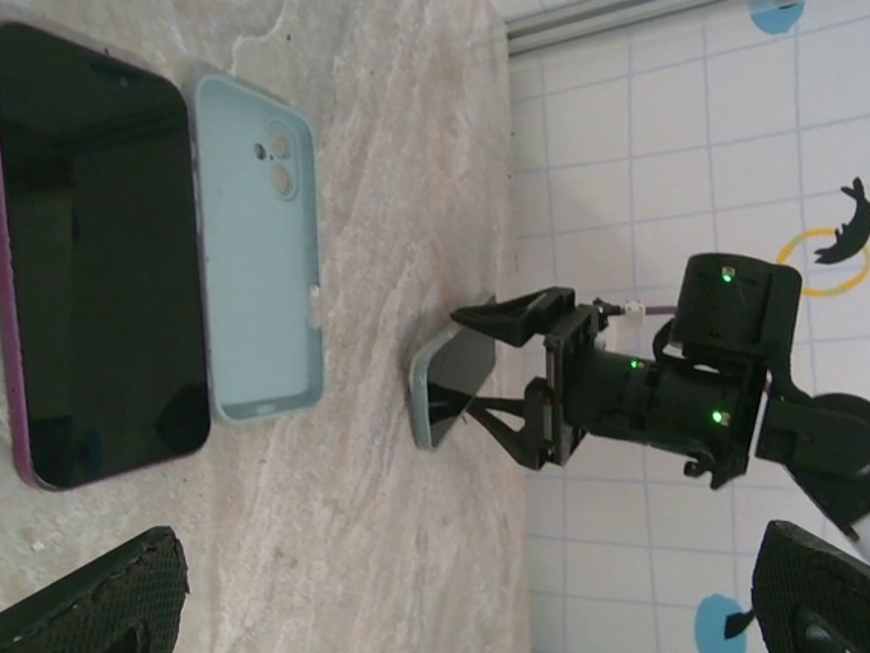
Would turning the camera left reduce the error in centring the empty light blue case located at (x=258, y=243)?
=> yes
Suppose the robot wants the bare dark phone to leave its view as fast as possible. Should it rotate the camera right or left?
=> right
If you guide a person facing the camera toward the bare dark phone by clock directions, with 12 straight ahead, is it closer to 3 o'clock or 9 o'clock?
=> 3 o'clock
